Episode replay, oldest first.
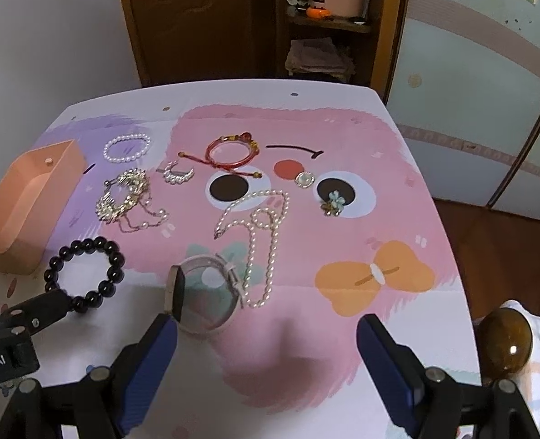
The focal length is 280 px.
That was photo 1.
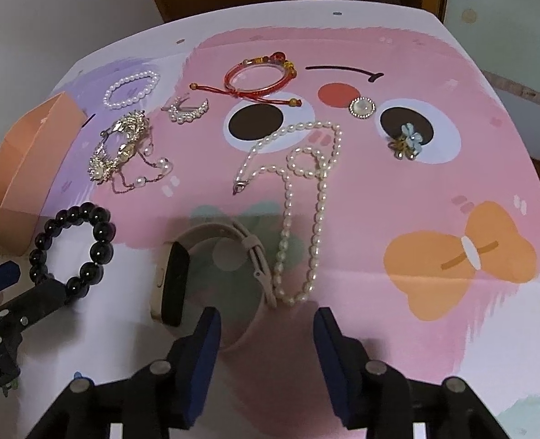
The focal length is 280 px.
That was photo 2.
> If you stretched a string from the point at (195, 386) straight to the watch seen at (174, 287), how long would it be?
2.9 in.
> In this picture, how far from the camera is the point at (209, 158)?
7.5 in.
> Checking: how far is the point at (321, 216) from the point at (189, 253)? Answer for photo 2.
3.1 in.
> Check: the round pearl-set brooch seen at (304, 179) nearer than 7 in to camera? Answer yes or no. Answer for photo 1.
No.
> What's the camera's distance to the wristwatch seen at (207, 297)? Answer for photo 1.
8.4 in.
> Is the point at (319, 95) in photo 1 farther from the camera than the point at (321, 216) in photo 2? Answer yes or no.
Yes.
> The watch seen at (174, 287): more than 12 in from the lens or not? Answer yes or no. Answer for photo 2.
No.
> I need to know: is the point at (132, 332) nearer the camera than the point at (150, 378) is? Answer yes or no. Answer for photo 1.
No.
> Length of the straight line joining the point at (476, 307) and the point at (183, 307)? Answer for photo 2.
6.4 in.
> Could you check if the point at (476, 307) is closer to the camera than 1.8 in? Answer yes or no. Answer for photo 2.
No.
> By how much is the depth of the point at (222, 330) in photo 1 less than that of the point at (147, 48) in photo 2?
5.3 in.
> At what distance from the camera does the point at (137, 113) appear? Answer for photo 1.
16.2 in.
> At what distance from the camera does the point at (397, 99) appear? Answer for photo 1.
33.7 in.
